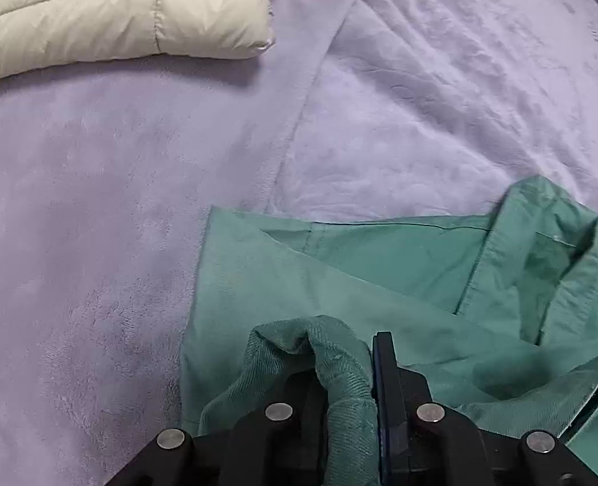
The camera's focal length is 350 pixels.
In this picture, how far from the camera is the spot at pixel (551, 98)? Answer: I'd estimate 0.349 m.
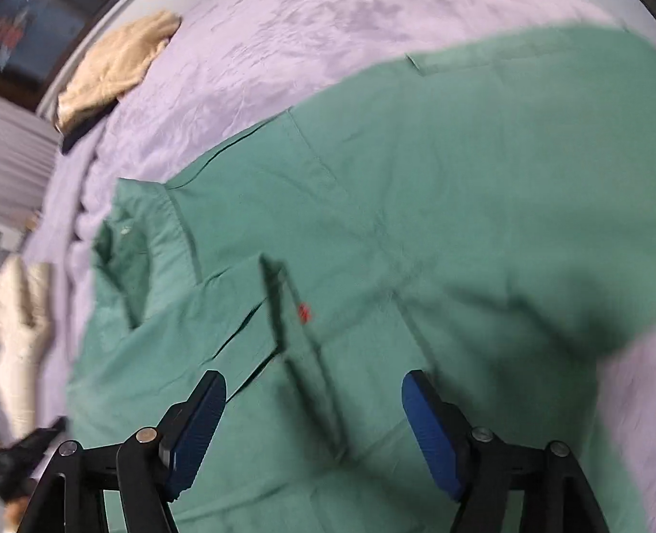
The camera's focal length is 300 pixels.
In this picture, how far from the camera is the spot at pixel (144, 470)? Answer: I'd estimate 0.049 m.
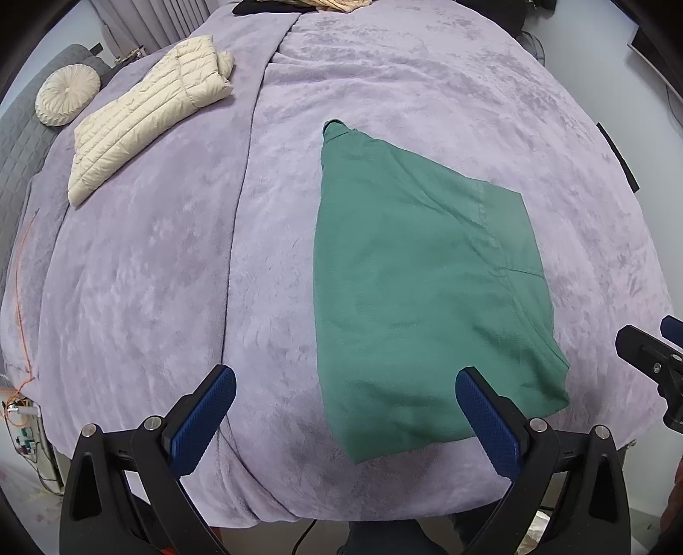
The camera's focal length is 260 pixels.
In this picture, how far from the camera is the spot at pixel (315, 167)? Answer: I'd estimate 0.337 m.
